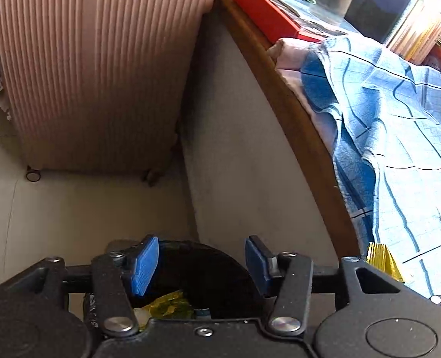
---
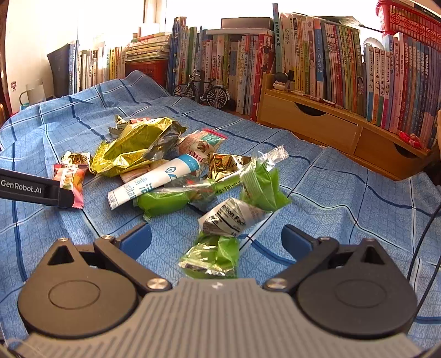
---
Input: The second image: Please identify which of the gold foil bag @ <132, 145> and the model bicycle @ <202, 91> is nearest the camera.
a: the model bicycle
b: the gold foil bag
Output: b
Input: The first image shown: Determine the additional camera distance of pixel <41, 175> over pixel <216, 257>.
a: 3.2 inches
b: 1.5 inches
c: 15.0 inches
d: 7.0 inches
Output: c
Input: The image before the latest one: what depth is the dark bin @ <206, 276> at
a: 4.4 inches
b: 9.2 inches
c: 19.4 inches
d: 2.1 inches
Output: c
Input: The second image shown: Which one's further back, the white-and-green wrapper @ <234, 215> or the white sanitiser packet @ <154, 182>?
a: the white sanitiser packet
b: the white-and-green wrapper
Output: a
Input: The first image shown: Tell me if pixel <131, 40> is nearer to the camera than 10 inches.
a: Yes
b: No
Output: b
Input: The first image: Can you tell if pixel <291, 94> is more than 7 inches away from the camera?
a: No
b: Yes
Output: b
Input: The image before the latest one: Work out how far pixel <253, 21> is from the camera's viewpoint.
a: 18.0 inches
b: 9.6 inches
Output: a
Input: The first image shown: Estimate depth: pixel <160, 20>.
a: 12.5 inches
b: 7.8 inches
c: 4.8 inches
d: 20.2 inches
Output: d
